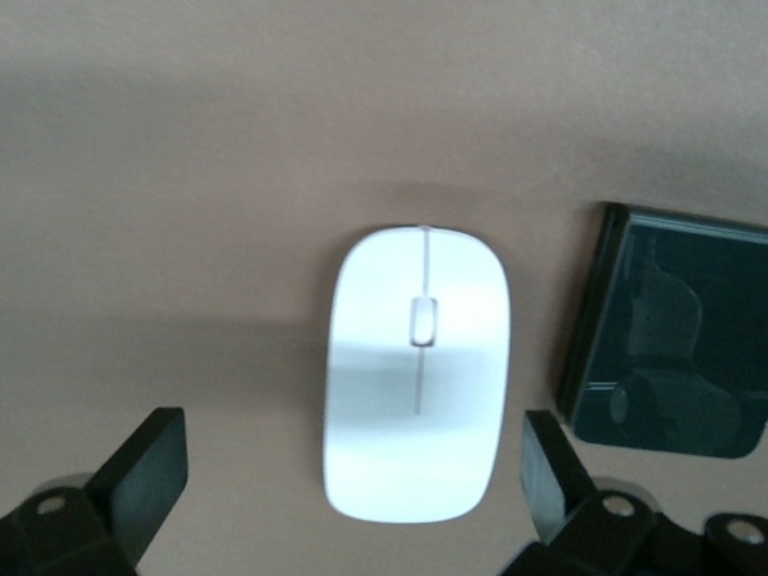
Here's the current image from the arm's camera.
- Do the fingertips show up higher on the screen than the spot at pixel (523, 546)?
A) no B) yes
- B
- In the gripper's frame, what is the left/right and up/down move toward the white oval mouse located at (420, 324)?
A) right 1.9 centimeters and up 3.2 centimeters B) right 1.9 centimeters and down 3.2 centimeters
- A
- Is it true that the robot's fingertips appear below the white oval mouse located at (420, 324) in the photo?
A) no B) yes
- B
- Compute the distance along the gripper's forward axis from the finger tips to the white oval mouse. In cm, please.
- 1.3 centimeters
